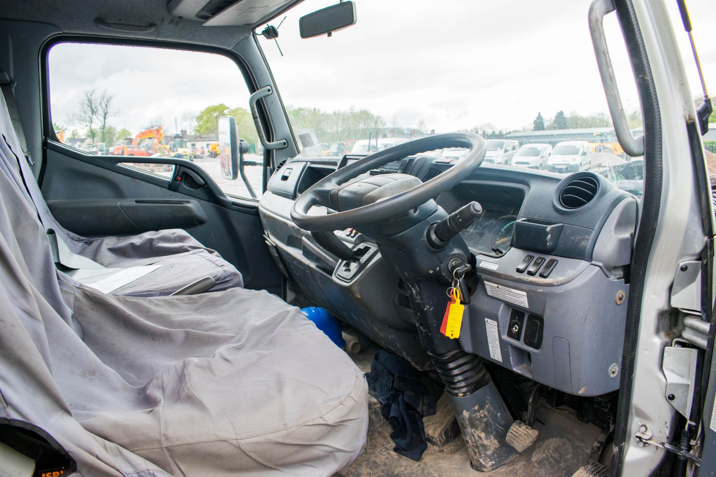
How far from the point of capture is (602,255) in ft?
3.45

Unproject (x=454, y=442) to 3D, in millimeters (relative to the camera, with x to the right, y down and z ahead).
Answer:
(319, 679, 1634)

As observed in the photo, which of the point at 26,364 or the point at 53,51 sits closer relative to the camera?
the point at 26,364

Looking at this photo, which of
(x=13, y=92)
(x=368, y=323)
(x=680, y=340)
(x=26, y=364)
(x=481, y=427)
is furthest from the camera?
(x=13, y=92)

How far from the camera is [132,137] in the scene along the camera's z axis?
9.01ft

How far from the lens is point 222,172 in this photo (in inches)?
111

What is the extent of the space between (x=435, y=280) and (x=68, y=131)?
232 centimetres

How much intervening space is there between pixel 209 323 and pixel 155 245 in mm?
1031

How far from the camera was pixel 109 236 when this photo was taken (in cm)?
255

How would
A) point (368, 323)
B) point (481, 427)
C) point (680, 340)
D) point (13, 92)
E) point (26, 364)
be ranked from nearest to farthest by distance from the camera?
point (26, 364) < point (680, 340) < point (481, 427) < point (368, 323) < point (13, 92)

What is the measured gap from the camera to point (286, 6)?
2.26m

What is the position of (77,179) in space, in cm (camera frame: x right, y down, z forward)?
(-147, -31, 258)

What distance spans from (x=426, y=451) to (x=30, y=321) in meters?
1.22

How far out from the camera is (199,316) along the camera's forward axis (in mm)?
1412

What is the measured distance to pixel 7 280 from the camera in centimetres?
91

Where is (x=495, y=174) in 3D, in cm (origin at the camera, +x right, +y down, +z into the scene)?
(40, -19, 144)

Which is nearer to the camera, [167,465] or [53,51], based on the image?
[167,465]

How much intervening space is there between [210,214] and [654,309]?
7.45ft

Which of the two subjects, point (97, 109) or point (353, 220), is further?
point (97, 109)

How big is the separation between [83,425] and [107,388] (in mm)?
192

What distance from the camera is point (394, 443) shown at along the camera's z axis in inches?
65.8

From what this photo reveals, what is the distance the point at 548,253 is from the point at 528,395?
566mm

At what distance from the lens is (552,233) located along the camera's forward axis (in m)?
1.15
